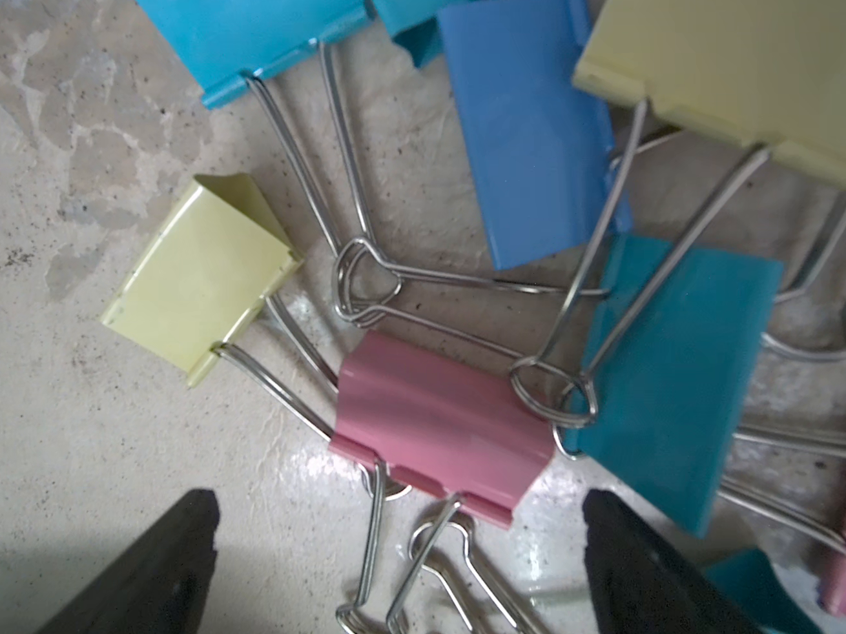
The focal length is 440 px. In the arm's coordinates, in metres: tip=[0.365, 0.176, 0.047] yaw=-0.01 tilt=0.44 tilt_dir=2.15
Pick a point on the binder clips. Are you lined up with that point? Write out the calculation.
Binder clips: at (440, 424)
Going straight down, the gripper lands at: (420, 474)
Offset right in the image ≈ 0.005 m
Offset up in the image ≈ 0.014 m
Image right, in the arm's axes = (cos(yaw), sin(yaw)) = (cos(-0.01), sin(-0.01)) = (1.000, -0.010)
Image up, in the arm's axes = (-sin(yaw), cos(yaw)) = (0.010, 1.000)
Move = offset right · image right + offset up · image up = 0.005 · (1.000, -0.010) + 0.014 · (0.010, 1.000) = (0.005, 0.014) m
New position = tip + move = (0.365, 0.176) + (0.005, 0.014) = (0.370, 0.190) m
Length of the move = √(0.005² + 0.014²) = 0.015 m
Lined up (within 0.02 m)? 0.015 < 0.02, so yes
